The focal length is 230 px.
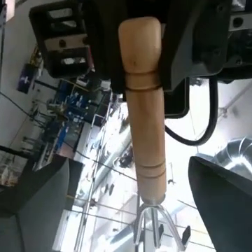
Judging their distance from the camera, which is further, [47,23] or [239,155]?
[239,155]

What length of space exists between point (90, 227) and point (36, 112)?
3404 millimetres

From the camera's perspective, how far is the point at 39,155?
2.877 metres

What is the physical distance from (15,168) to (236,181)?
5.343 metres

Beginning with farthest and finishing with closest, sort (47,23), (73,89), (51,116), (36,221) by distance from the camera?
(51,116), (73,89), (47,23), (36,221)

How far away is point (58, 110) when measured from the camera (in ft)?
19.407

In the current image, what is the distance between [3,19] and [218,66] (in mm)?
637

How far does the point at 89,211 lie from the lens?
4.662 metres

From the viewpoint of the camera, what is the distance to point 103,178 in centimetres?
503.5

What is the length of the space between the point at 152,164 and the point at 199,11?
3.24 inches

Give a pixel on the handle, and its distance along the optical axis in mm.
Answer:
[142,133], 108 mm

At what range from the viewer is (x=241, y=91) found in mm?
3411

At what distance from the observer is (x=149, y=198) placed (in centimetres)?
12.7

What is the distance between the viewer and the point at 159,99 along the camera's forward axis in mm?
102

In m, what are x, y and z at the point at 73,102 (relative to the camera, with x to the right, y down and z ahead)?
(-1.296, -0.578, 5.518)

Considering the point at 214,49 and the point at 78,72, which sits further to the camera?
the point at 78,72

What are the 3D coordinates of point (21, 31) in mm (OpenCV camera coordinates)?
(-1607, -1456, 3349)

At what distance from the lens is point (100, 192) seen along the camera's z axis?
4.872m
